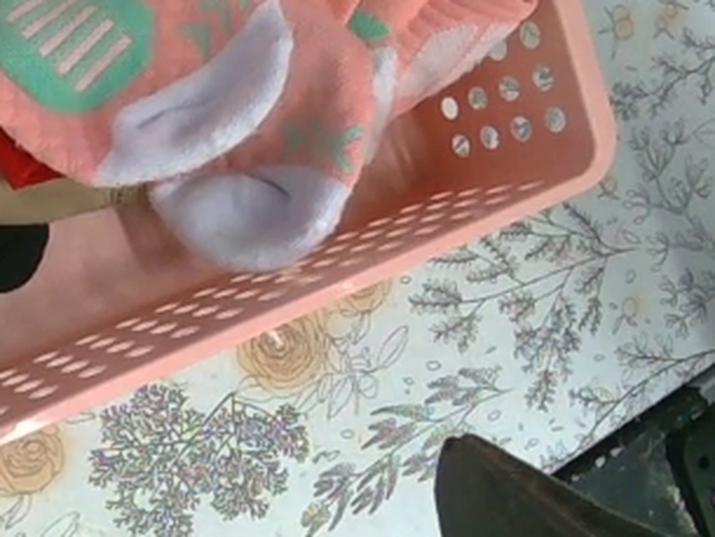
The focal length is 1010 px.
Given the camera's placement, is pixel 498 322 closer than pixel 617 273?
Yes

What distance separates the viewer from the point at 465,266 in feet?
1.406

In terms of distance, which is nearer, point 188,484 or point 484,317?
point 188,484

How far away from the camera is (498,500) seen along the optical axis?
0.128 m

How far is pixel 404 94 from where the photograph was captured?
14.13 inches

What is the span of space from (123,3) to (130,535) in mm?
181

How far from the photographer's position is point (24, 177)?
28.6cm

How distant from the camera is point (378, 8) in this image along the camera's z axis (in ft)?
1.084

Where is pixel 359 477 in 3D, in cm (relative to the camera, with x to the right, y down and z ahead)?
(0.0, 8.2, 39.7)

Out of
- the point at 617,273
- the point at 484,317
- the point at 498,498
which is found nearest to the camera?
the point at 498,498

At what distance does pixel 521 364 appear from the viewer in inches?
17.40

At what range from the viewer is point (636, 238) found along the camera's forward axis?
0.479 meters

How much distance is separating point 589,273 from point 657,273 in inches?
1.56

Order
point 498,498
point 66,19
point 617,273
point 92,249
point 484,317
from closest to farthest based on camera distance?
point 498,498 → point 66,19 → point 92,249 → point 484,317 → point 617,273

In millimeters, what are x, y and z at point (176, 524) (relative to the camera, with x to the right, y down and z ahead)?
(-65, 93, 356)

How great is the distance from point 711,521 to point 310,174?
11.10 inches

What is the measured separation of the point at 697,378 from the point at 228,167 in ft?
0.914

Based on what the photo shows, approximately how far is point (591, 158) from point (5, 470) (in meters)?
0.221

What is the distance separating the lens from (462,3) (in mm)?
334

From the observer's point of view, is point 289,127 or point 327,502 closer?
point 289,127

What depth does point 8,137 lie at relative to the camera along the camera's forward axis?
282 mm

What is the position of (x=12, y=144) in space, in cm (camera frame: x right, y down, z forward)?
(-10.0, -3.6, 28.2)

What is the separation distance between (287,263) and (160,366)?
0.059m
